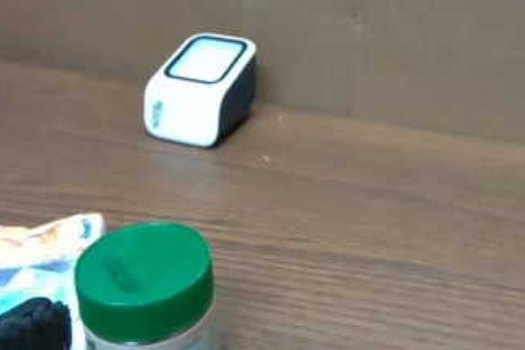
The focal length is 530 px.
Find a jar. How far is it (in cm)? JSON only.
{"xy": [144, 267], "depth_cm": 26.0}
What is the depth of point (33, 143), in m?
0.546
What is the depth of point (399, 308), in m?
0.359
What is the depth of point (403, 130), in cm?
62.5
